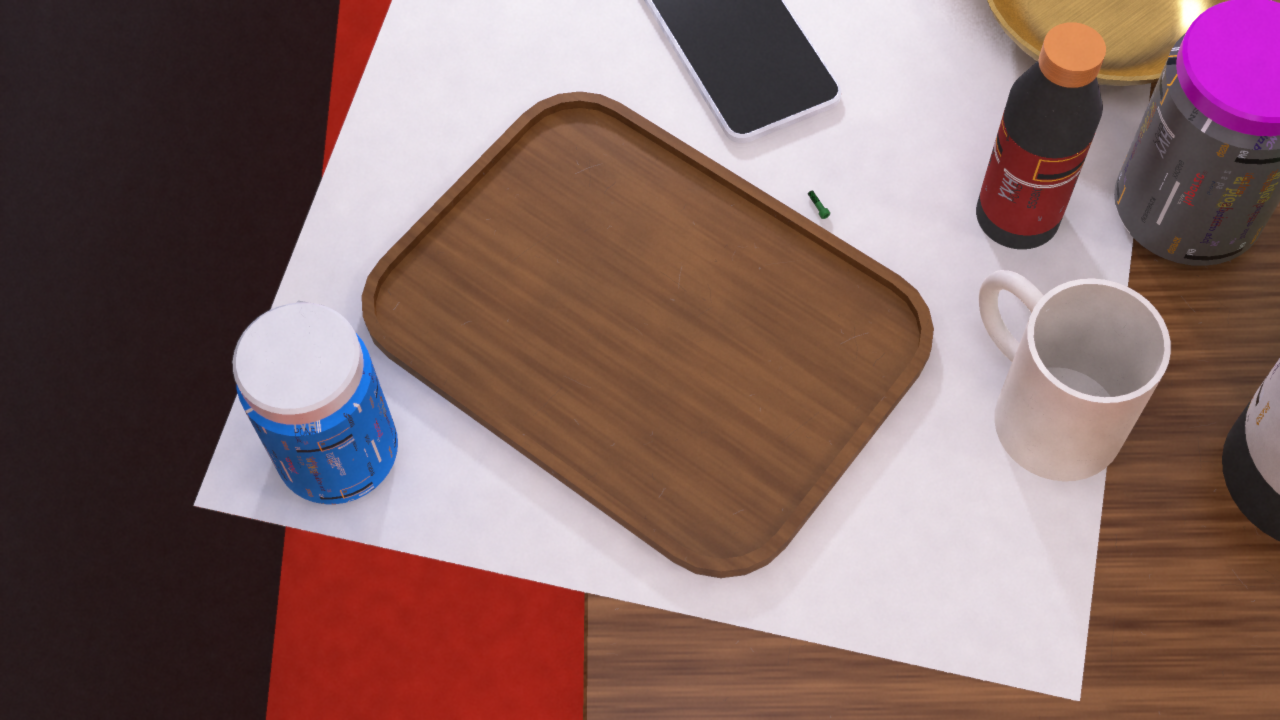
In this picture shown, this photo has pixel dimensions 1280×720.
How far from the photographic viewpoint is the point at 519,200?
3.060ft

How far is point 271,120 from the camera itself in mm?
1656

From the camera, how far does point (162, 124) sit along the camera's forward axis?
51.00 inches

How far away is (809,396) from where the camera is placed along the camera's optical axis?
0.870 meters

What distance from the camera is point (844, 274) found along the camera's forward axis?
905mm

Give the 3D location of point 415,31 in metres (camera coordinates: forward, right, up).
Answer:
(0.995, -0.138, 0.202)

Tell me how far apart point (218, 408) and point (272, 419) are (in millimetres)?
711

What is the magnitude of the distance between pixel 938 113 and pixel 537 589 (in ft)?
2.758

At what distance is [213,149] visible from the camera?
4.728ft

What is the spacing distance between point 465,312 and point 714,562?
0.202 metres

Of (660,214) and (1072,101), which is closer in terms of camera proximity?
(1072,101)

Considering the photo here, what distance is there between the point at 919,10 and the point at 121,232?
600mm

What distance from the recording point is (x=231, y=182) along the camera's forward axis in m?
1.499

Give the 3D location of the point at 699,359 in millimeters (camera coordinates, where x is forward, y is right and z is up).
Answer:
(882, 32, 0)

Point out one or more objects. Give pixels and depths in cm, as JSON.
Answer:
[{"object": "bottle", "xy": [1043, 140], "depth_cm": 82.3}, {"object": "jar", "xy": [315, 402], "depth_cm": 75.5}]

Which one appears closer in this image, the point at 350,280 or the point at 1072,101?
the point at 1072,101

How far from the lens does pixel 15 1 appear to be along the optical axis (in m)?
1.004

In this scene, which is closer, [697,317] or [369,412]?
[369,412]
